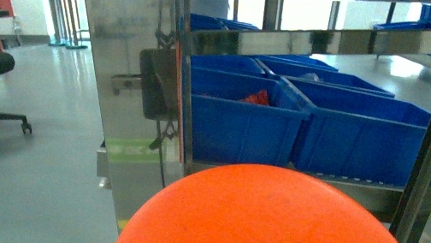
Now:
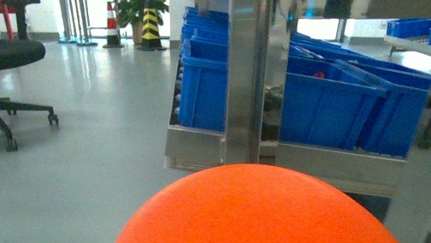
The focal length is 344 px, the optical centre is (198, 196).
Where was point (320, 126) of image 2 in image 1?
[249, 147]
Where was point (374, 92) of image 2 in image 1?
[298, 116]
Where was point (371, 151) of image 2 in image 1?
[304, 169]
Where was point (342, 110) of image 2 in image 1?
[269, 132]
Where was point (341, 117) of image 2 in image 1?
[269, 139]
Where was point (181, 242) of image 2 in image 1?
moved
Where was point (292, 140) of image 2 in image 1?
[224, 160]
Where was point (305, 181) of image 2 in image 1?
on the gripper
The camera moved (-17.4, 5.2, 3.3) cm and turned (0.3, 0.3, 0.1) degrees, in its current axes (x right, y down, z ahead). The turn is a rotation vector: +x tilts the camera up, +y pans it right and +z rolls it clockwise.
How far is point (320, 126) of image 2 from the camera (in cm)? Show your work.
Match in image 1: (249, 147)
Lens distortion: small
Without the rotation = (249, 147) rotated by (-0.3, -0.3, -0.1) degrees = (247, 149)
Shift in x = 247 − 320 = -73 px
Pixels from centre = 247 − 198 = 49 px
Depth = (focal length × move right − pixels from centre × move ahead) ÷ shift = (344 × (-17.4) − 49 × 3.3) ÷ (-73) = (-5985.6 − 161.7) ÷ (-73) = -6147.3 ÷ (-73) = 84.2 cm
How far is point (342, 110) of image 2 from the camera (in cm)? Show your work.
Match in image 1: (269, 132)
Lens distortion: small
Without the rotation = (269, 132) rotated by (-0.3, -0.3, -0.1) degrees = (267, 134)
Shift in x = 267 − 342 = -75 px
Pixels from centre = 267 − 198 = 69 px
Depth = (focal length × move right − pixels from centre × move ahead) ÷ shift = (344 × (-17.4) − 69 × 3.3) ÷ (-75) = (-5985.6 − 227.7) ÷ (-75) = -6213.3 ÷ (-75) = 82.8 cm
